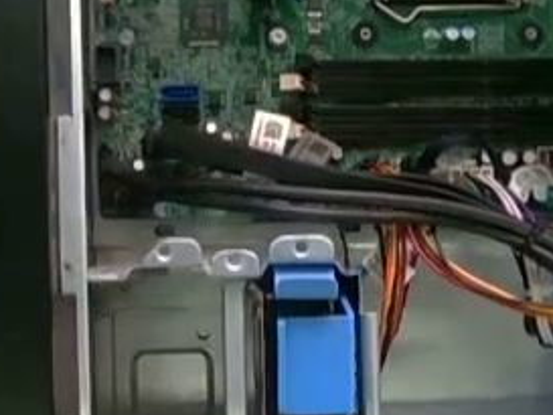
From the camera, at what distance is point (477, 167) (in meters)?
0.338

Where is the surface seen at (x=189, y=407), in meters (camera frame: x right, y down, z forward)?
(-0.040, 0.091, 0.358)

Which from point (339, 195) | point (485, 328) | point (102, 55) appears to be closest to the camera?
point (339, 195)

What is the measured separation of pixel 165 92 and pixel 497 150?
0.145 m

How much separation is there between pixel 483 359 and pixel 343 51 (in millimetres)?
155

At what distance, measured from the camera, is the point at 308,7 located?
14.05 inches

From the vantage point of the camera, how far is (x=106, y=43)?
34.8 cm

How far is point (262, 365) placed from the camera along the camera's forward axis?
0.712ft

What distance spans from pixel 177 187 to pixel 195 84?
7.4 cm

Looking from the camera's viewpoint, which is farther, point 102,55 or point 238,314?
point 102,55

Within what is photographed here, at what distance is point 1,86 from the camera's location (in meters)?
0.193

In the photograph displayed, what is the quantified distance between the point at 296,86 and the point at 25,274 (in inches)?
6.87

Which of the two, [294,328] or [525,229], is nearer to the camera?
[294,328]

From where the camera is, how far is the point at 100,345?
35.7cm

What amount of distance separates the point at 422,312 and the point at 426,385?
3.4 centimetres

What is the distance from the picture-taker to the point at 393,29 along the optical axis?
1.178 feet

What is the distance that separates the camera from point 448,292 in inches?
14.62

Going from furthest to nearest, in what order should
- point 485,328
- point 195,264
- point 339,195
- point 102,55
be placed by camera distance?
point 485,328 > point 102,55 > point 339,195 > point 195,264

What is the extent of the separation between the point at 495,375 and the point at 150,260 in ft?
0.721

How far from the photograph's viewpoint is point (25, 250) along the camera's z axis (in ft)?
0.627

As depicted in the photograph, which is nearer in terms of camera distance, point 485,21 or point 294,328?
point 294,328

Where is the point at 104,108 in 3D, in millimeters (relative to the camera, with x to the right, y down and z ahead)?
(-73, -42, 339)

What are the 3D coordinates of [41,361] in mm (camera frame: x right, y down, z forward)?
(-56, 37, 190)
